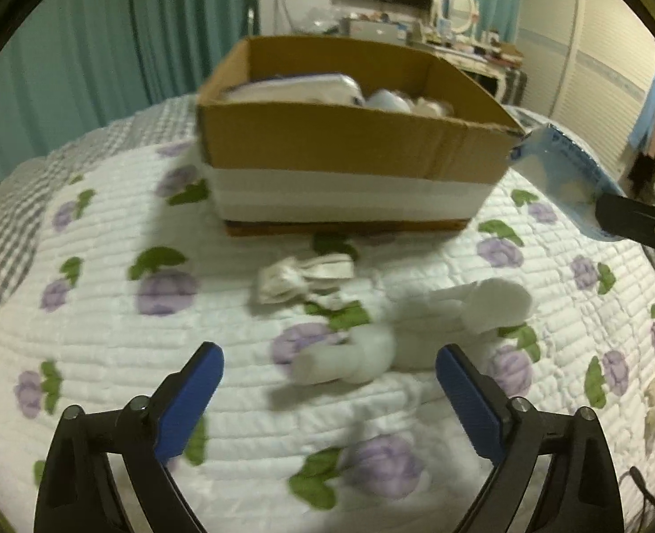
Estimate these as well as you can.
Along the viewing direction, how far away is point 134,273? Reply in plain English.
It's about 17.7 centimetres away.
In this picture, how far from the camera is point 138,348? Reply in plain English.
Roughly 14.5 centimetres.
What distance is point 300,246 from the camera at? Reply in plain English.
20.3 centimetres, roughly.
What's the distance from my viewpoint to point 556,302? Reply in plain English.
About 17.7 centimetres.
